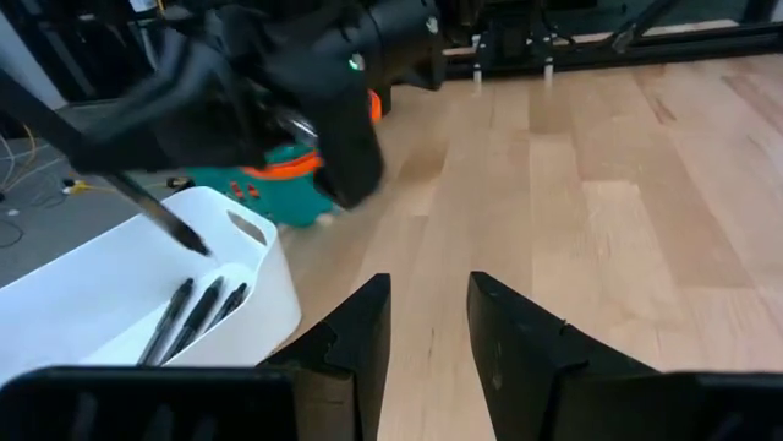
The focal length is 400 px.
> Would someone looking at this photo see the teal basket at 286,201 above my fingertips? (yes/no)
Yes.
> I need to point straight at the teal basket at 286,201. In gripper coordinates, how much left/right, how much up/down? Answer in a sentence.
Go 11 cm left and 5 cm down.
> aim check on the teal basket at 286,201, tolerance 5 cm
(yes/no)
No.
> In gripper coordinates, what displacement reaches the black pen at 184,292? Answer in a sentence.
Shift 19 cm left, 12 cm down and 21 cm forward.
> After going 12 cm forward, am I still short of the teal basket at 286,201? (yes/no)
Yes.
